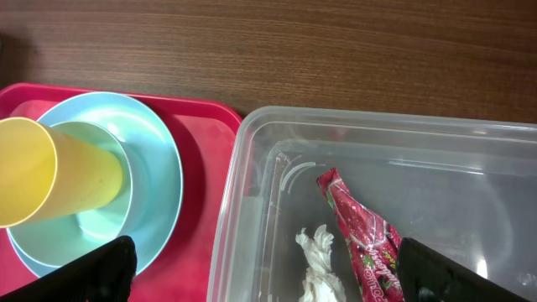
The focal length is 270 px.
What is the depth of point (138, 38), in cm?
29.5
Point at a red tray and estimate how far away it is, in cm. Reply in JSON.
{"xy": [202, 122], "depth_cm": 26.5}
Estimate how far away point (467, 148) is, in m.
0.210
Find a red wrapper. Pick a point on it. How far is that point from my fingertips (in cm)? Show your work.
Where the fingertips would meet: at (265, 250), depth ≈ 9.5 cm
Red wrapper: at (370, 234), depth ≈ 21.3 cm
Ahead = object depth − fingertip depth = 21.3 − 9.5 = 11.8 cm
Right of the fingertips ≈ 8.2 cm
Down from the fingertips ≈ 3.2 cm
Distance = √(ahead² + right² + down²) = √(11.8² + 8.2² + 3.2²) = 14.7 cm
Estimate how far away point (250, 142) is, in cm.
15.7
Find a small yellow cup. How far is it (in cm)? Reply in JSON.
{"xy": [60, 174], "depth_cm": 18.0}
